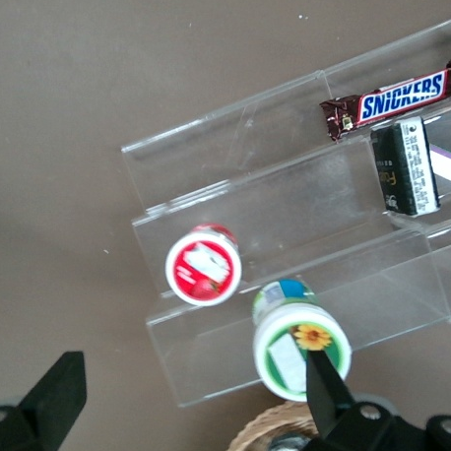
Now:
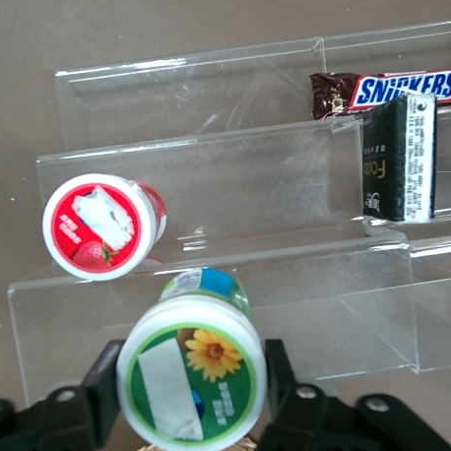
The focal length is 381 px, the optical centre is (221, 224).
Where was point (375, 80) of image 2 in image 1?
[373, 96]
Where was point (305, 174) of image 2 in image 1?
[334, 187]
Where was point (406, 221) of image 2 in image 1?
[419, 213]
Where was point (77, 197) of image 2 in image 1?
[185, 252]
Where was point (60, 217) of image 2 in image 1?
[177, 268]
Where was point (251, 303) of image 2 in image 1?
[318, 296]
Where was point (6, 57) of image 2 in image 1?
[77, 143]
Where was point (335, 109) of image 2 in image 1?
[346, 126]
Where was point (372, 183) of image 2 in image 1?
[388, 188]
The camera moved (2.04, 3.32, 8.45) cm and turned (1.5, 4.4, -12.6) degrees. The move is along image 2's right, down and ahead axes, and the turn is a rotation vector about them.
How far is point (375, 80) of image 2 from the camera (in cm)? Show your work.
Match in image 1: (373, 96)
Lens distortion: small
Corrected for the turn = (373, 96) rotated by (-1.5, -4.4, 12.6) degrees = (361, 142)
Parallax in y = 142 − 80 = 62 px
Pixels from centre = 142 − 224 = -82 px
Depth = (focal length × move down − pixels from centre × move ahead) ÷ parallax = (381 × 3.32 − (-82) × 8.45) ÷ 62 = (1264.92 − (-692.9)) ÷ 62 = 1957.82 ÷ 62 = 31.6 cm
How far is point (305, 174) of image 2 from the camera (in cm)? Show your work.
Match in image 1: (334, 187)
Lens distortion: small
Corrected for the turn = (334, 187) rotated by (-1.5, -4.4, 12.6) degrees = (307, 219)
Parallax in y = 219 − 174 = 45 px
Pixels from centre = 219 − 224 = -5 px
Depth = (focal length × move down − pixels from centre × move ahead) ÷ parallax = (381 × 3.32 − (-5) × 8.45) ÷ 45 = (1264.92 − (-42.25)) ÷ 45 = 1307.17 ÷ 45 = 29.0 cm
